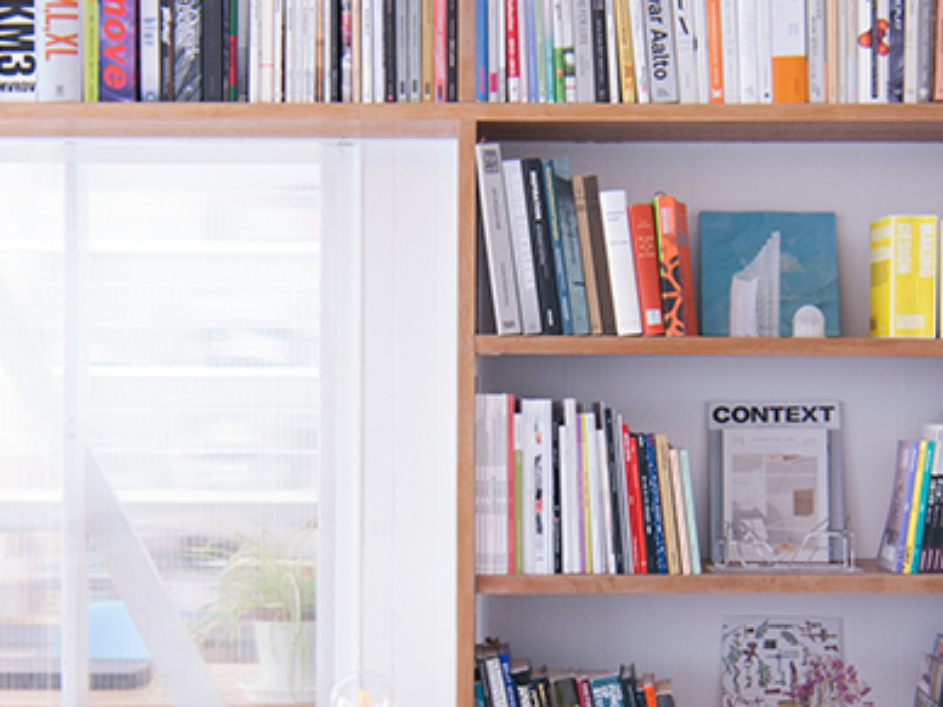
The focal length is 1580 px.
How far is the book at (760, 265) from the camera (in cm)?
294.3
